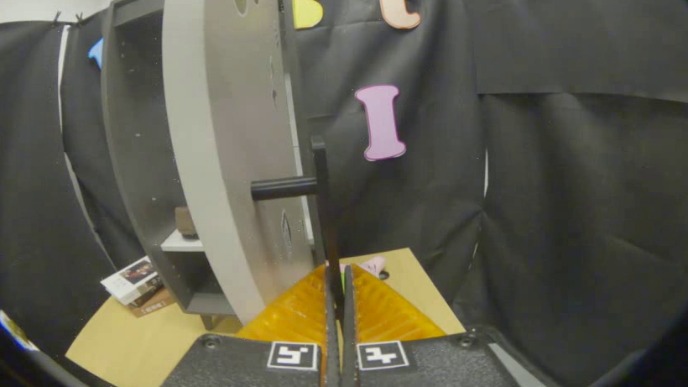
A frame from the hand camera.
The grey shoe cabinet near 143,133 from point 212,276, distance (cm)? About 50.2 cm
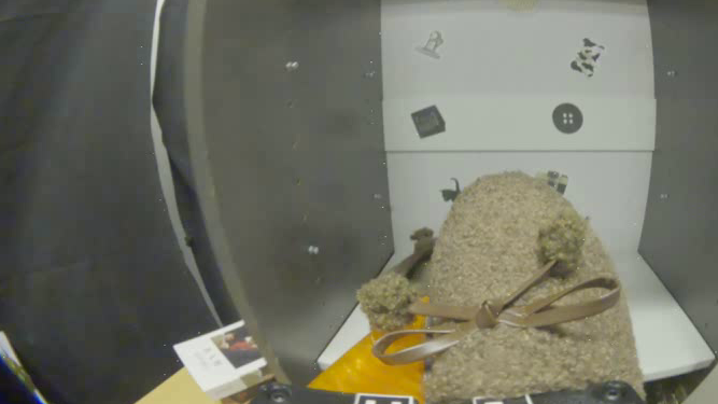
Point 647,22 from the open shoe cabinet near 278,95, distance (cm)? About 46.8 cm
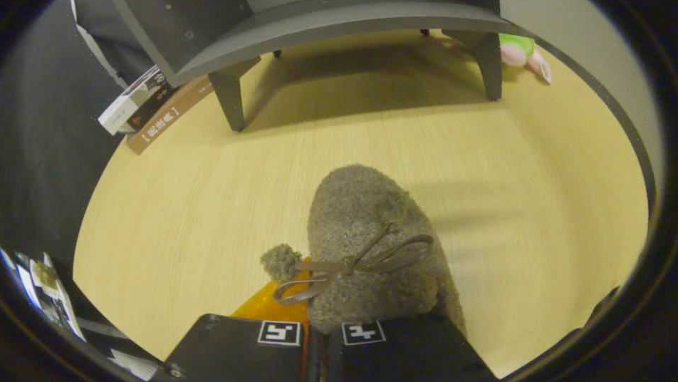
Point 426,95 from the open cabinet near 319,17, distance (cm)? About 18.1 cm
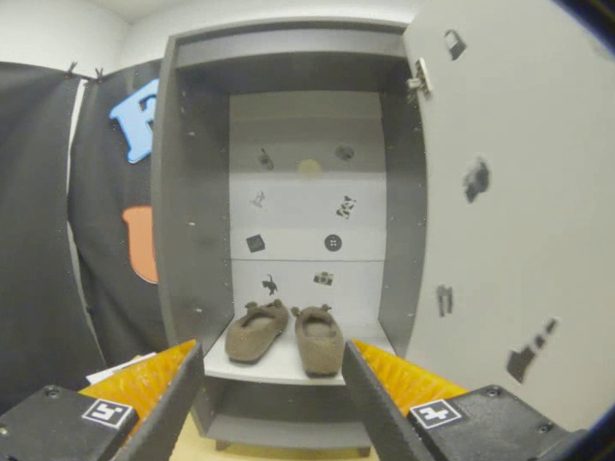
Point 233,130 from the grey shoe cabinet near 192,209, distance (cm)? About 31.9 cm
